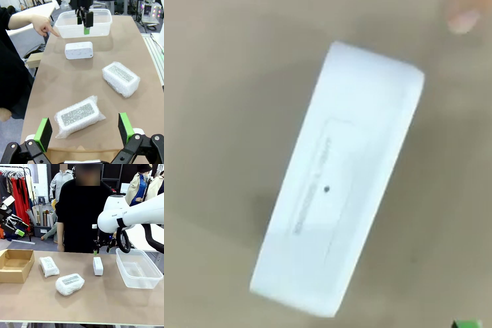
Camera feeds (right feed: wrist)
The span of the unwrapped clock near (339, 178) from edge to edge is 47mm.
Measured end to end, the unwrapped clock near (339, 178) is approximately 131mm.
